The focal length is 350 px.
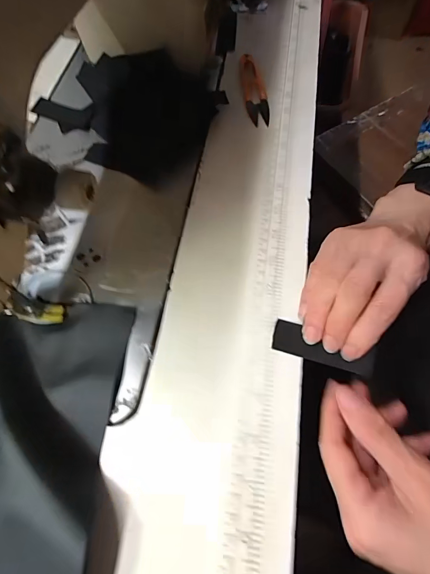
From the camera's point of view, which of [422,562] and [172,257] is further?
[172,257]

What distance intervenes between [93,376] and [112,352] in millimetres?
20

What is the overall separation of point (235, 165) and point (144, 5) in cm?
17.0

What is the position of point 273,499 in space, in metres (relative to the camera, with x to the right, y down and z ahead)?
(0.037, 0.129, 0.241)

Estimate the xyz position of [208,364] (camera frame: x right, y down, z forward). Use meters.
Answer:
(-0.005, 0.054, 0.268)

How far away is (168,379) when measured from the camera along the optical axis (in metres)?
0.266

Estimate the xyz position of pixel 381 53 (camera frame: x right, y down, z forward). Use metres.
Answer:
(0.711, -0.998, 1.303)

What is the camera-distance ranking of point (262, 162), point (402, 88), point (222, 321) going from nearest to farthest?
1. point (222, 321)
2. point (262, 162)
3. point (402, 88)

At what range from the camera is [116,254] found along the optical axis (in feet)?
0.978

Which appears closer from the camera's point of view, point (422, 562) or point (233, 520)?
point (422, 562)

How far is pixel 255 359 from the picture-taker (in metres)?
0.268

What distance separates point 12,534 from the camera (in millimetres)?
224

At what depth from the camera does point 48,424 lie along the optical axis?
25.2 cm

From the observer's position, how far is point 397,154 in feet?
2.046

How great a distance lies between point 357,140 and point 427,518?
626 millimetres

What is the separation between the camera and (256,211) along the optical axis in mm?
306

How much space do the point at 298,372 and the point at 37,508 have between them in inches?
6.99

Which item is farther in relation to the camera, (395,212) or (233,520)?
(395,212)

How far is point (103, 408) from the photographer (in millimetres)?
262

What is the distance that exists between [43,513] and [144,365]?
94 millimetres

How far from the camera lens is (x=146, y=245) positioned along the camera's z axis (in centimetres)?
30.0

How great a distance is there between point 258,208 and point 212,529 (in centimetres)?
23.0

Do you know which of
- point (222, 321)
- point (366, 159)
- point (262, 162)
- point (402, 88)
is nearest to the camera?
point (222, 321)
